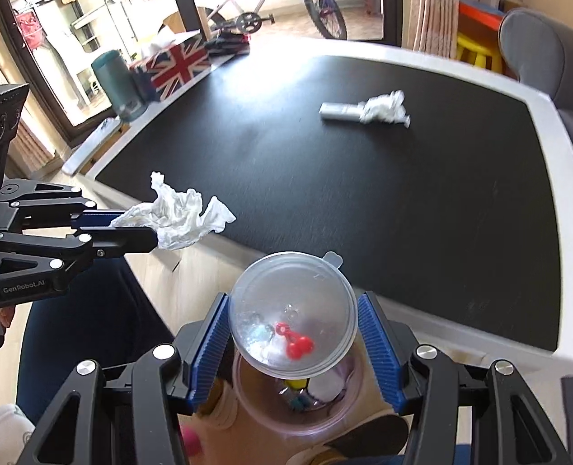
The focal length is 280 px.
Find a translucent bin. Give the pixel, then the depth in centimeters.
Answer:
(298, 407), 52.0 centimeters

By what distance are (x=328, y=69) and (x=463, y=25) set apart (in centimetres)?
124.7

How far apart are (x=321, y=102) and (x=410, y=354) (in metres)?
0.376

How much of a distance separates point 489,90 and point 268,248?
1.553 ft

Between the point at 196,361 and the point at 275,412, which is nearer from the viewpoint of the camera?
the point at 196,361

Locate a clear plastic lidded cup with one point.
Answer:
[293,322]

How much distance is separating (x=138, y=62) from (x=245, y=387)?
655 mm

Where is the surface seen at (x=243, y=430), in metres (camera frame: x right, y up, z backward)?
(-0.102, -0.459, -0.520)

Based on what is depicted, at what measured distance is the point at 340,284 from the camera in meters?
0.109

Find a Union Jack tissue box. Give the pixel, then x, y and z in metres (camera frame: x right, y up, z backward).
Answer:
[178, 62], at (-0.229, 0.357, -0.475)

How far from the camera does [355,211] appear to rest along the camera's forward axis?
0.843ft

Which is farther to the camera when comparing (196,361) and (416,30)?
(416,30)

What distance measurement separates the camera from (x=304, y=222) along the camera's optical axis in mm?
260

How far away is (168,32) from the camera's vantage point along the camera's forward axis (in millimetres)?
460

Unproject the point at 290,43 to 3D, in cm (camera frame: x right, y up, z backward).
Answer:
(0.7, 45.2, -55.5)

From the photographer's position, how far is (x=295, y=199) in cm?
27.8

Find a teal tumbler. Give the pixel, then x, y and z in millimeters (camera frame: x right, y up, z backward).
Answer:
(115, 78), at (-327, 292, -395)

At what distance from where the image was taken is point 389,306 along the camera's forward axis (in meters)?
0.204

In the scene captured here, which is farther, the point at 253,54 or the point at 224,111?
the point at 253,54

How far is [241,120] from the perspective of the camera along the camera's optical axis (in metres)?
0.380

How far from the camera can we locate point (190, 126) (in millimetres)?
401
